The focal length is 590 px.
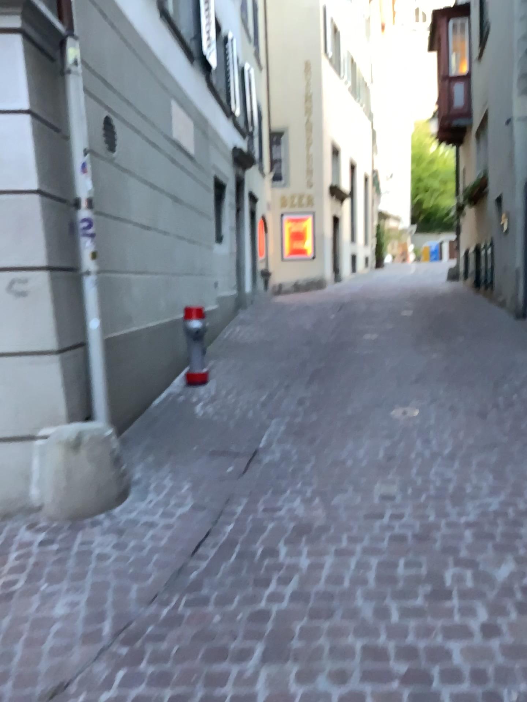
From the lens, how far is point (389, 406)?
457 cm

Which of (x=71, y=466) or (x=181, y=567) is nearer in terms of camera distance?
(x=181, y=567)

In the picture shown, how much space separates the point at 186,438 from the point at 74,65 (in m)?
2.49

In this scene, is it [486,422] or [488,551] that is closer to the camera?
[488,551]

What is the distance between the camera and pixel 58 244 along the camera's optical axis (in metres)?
3.34

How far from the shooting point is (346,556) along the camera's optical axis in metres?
2.56

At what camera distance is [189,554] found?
2.72 meters

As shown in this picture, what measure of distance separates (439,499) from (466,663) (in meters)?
1.23

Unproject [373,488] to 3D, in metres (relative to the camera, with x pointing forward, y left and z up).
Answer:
(3.24, -0.61, -0.80)

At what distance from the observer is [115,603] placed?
239 cm

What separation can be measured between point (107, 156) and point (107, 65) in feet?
2.27

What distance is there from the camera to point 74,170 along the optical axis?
3426 mm

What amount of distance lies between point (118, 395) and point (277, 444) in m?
1.23

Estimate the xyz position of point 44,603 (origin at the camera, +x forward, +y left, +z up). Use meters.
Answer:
(2.41, 0.90, -1.07)

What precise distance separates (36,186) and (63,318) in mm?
746

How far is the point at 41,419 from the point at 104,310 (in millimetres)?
884

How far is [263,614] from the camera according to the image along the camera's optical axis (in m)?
2.20

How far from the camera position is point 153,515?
309 cm

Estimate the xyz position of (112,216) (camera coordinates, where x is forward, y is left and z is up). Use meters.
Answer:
(4.30, 1.09, 0.93)

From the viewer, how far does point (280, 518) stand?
9.79ft

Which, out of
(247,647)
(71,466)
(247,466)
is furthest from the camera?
(247,466)

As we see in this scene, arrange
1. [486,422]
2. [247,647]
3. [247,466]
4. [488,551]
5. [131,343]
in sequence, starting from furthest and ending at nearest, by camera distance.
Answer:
[131,343] → [486,422] → [247,466] → [488,551] → [247,647]
